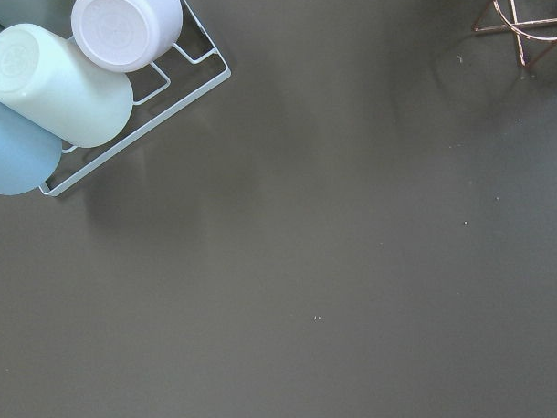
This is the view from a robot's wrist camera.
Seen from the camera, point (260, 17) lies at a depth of 43 centimeters.
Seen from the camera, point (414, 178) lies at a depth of 40 centimeters.
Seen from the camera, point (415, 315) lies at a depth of 39 centimeters.
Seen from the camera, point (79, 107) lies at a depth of 31 centimeters.
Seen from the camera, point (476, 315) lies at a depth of 38 centimeters.
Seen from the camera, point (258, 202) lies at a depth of 42 centimeters.
